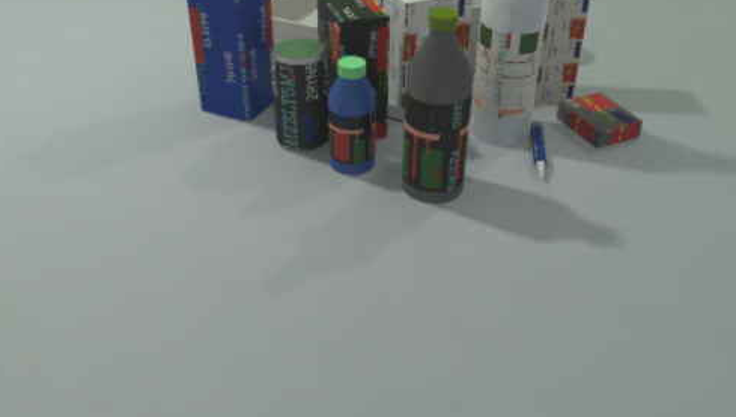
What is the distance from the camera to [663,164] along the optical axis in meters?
0.851

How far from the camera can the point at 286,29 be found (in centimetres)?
106.2

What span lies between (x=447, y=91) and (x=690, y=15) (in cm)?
76.7

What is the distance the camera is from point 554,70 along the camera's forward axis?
3.093 feet

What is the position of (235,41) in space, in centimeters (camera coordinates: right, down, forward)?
(-15.8, -20.0, 86.1)

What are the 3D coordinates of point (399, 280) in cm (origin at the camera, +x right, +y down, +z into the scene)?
(3.0, 6.8, 69.1)

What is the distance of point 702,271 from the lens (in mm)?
699

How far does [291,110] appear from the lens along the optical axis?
83.4cm

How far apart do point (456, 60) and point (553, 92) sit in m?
0.310

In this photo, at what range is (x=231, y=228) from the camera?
29.71 inches

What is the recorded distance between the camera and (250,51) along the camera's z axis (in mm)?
880

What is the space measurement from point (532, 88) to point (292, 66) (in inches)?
11.20

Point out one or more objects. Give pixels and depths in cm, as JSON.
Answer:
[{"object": "box", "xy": [598, 119], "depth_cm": 88.7}, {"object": "bottle", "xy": [437, 113], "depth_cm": 72.0}, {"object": "marker", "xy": [539, 148], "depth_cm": 85.1}, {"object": "can", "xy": [300, 94], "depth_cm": 81.9}]

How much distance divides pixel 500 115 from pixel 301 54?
24.7 centimetres

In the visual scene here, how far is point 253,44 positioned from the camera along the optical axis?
882mm
